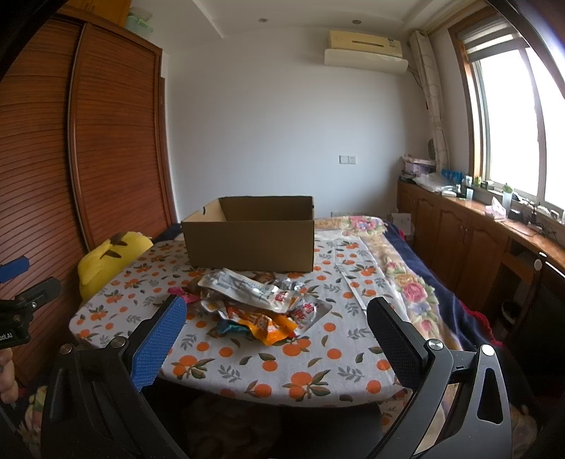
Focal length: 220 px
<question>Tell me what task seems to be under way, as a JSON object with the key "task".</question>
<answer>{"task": "picking up packets from a pile, possibly to put them in the cardboard box"}</answer>
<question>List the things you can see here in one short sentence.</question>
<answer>There is a cardboard box, a pile of packets, patterned fabric, a yellow cushion-like item, a wooden wardrobe, an air conditioner, a window, a wooden counter and black gripper fingers.</answer>
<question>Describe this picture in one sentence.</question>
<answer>A gripper with two black fingers reaches toward a pile of packets and an open cardboard box on a surface covered in orange-patterned fabric, in a room with a wooden wardrobe and a window.</answer>
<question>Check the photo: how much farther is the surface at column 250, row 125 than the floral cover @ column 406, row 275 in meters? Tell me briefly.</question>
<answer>1.18 m farther.</answer>
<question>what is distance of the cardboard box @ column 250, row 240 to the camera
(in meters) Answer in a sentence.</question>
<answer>It's about 0.47 m away.</answer>
